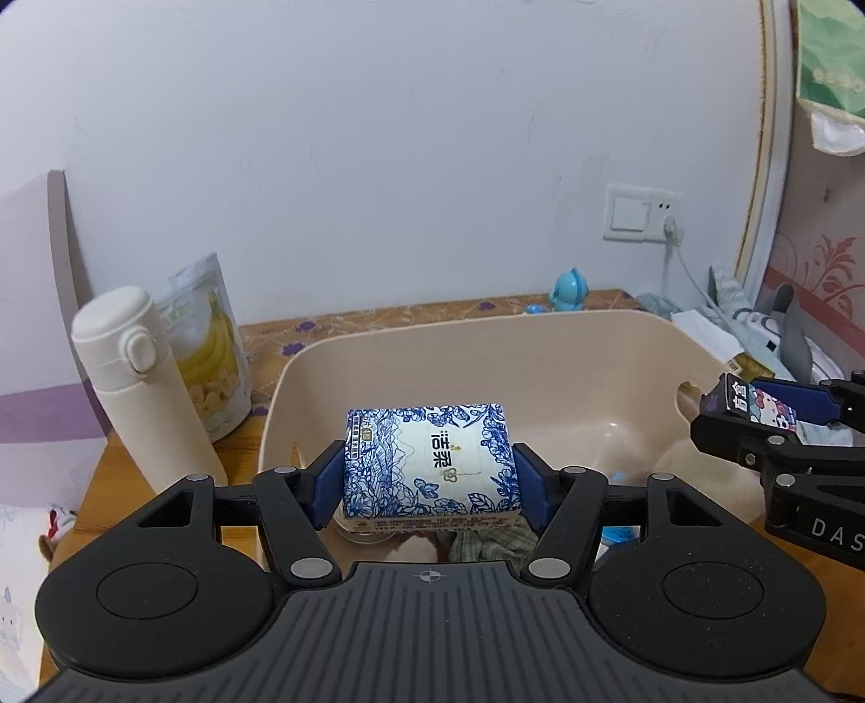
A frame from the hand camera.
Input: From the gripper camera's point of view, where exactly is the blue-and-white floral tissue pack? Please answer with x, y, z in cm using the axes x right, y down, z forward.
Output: [-0.4, 3.7, 13.0]
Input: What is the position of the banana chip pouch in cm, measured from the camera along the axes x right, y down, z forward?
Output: [-20.6, -3.6, 31.2]
